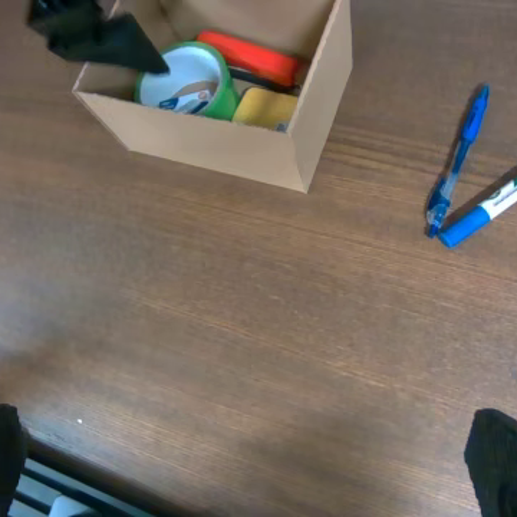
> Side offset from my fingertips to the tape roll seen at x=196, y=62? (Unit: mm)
I'd say 51 millimetres to the left.
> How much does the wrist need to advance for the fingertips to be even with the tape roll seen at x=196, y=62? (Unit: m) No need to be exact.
Roughly 0.40 metres.
